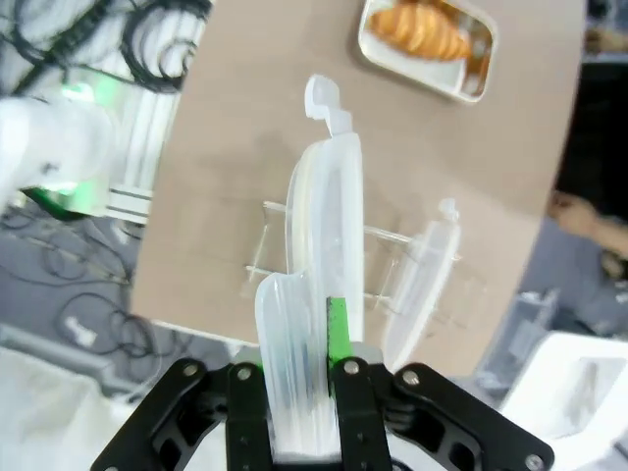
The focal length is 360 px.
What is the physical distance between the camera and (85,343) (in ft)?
4.357

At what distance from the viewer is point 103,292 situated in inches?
50.88

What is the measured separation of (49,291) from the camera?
4.052 feet

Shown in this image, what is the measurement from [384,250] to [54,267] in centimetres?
138.9

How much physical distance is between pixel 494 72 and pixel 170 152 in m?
0.475

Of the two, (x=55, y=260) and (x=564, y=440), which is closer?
(x=564, y=440)

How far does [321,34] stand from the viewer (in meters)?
0.400

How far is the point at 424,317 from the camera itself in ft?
1.125

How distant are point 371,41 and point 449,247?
0.932ft

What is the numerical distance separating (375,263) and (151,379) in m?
1.374

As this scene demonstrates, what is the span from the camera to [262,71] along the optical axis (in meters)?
0.400

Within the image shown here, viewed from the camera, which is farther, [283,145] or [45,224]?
[45,224]

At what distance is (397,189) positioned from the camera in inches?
18.68

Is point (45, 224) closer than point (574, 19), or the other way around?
point (574, 19)

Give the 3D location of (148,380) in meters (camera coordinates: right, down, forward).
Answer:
(-0.753, 0.624, 1.424)

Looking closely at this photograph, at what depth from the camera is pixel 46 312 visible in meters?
1.253

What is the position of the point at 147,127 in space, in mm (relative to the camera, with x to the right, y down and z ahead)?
(-268, -186, 512)
